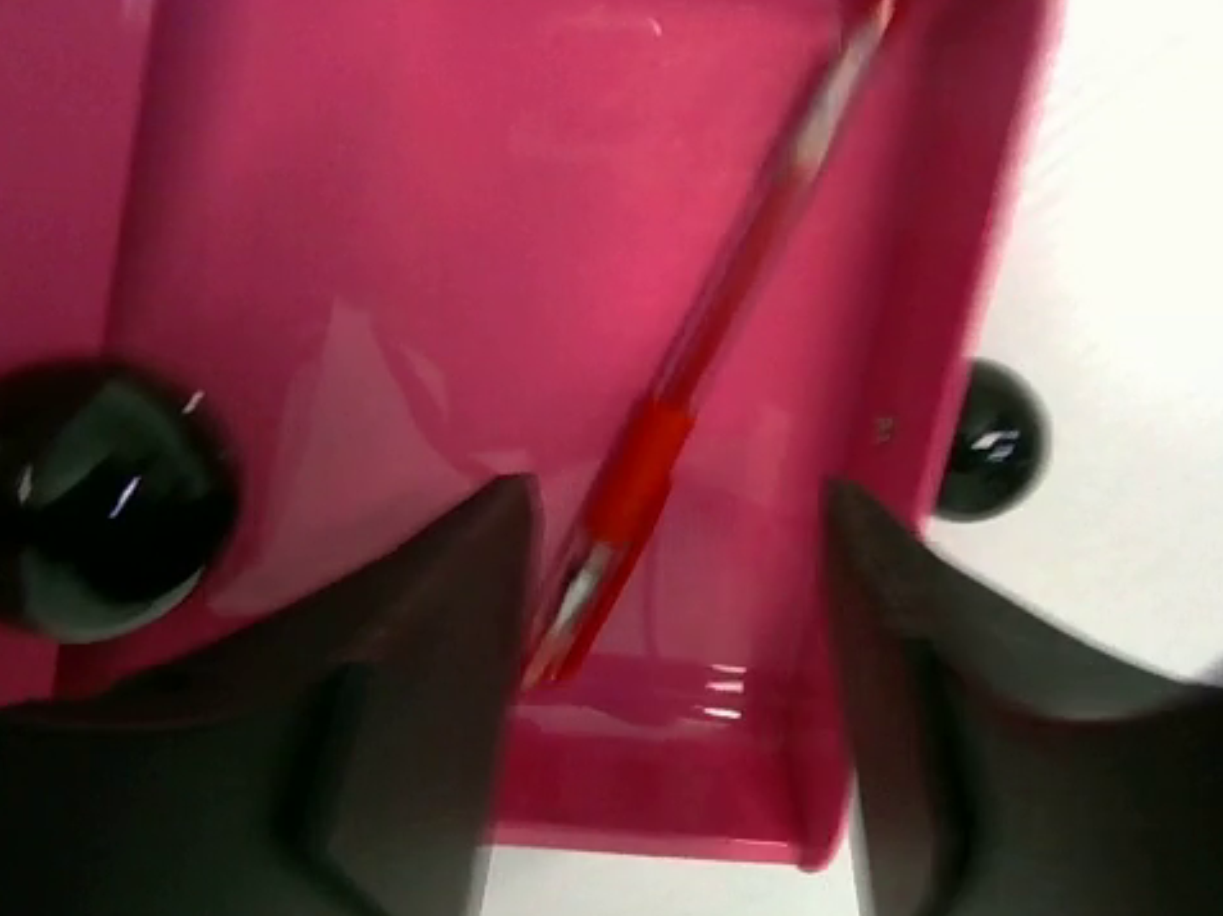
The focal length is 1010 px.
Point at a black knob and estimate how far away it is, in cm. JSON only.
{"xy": [75, 486], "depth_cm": 9.9}
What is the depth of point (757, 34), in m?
0.179
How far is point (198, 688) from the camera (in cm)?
7.4
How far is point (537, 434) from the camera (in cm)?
19.5
